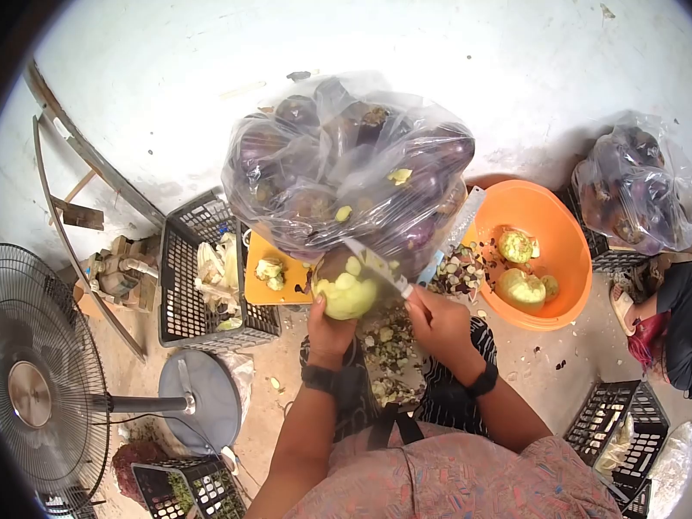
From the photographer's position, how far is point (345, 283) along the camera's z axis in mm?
370

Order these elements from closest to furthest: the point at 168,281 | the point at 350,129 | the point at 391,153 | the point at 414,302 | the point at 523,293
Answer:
the point at 414,302 < the point at 391,153 < the point at 350,129 < the point at 523,293 < the point at 168,281

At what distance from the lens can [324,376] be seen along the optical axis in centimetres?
37.8

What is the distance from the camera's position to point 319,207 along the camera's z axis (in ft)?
1.360

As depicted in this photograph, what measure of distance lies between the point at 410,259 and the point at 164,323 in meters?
0.724

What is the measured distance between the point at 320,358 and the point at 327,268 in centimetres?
14.0

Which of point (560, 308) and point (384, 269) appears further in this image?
point (560, 308)

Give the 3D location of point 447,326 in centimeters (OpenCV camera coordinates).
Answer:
(12.5, 8.4, 30.7)

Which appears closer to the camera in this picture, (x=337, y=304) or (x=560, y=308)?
(x=337, y=304)

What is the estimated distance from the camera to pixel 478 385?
29.7 centimetres

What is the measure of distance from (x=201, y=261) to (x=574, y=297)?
1.408 metres

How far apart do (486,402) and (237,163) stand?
1.685ft

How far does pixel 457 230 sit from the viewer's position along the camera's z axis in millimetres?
600

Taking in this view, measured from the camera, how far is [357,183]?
0.407 meters

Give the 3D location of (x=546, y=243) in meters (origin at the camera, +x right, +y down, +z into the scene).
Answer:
(0.758, -0.075, 0.801)

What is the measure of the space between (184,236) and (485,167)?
1148mm

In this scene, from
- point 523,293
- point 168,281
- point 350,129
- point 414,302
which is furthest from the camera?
point 168,281

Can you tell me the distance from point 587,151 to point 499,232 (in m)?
0.515

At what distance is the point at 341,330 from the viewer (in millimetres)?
420

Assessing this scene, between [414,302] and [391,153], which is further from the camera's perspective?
[391,153]

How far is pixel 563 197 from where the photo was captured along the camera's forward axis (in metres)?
0.836

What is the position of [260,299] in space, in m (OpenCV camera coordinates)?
(-0.211, 0.096, 0.626)

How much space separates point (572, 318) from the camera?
1.829 feet
